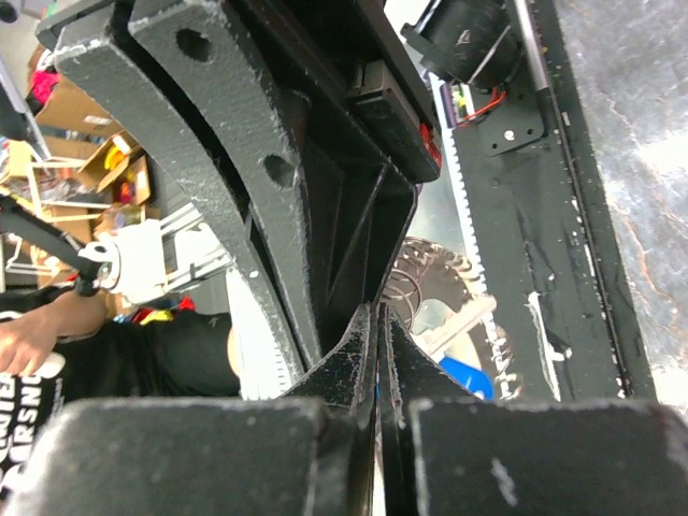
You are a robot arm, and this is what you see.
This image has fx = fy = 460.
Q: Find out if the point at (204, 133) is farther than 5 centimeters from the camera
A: Yes.
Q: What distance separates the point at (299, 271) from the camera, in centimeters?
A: Approx. 12.7 centimeters.
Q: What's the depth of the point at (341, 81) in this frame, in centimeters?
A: Approx. 12.6 centimeters.
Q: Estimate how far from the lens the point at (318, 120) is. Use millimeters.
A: Approx. 129 millimeters.
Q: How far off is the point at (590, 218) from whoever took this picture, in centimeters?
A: Approx. 44.1 centimeters.
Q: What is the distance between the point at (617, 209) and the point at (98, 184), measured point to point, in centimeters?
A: Approx. 297.9 centimeters.
